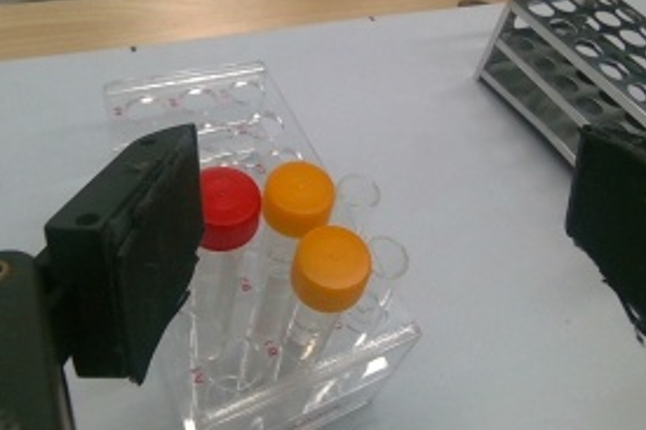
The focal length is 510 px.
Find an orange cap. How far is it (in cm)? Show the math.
Position in the image: (332, 261)
Endpoints: (316, 310), (343, 229)
Apparent span = sqrt((343 - 316)**2 + (310 - 229)**2) = 85 px
Physical span ~ 2.2 cm
Distance from the camera = focal length * physical span / apparent span = 510 * 2.2 / 85 = 13.2 cm
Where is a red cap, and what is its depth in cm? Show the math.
Position in the image: (231, 193)
Endpoints: (230, 170), (230, 250)
Apparent span = 250 - 170 = 80 px
Physical span ~ 2.1 cm
Distance from the camera = focal length * physical span / apparent span = 510 * 2.1 / 80 = 13.4 cm
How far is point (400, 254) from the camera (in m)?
0.155
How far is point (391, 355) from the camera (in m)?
0.183
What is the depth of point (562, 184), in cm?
34.6
